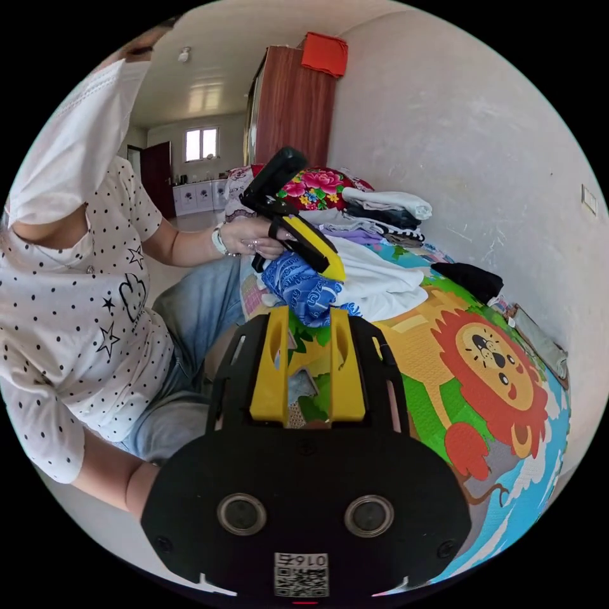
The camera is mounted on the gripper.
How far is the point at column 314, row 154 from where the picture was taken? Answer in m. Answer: 1.36 m
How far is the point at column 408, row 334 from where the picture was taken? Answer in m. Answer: 0.31 m
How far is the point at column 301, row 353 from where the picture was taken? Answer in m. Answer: 0.26 m
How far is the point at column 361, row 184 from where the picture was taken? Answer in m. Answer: 1.06 m
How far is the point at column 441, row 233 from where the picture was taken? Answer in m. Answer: 0.81 m
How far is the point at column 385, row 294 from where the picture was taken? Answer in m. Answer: 0.34 m
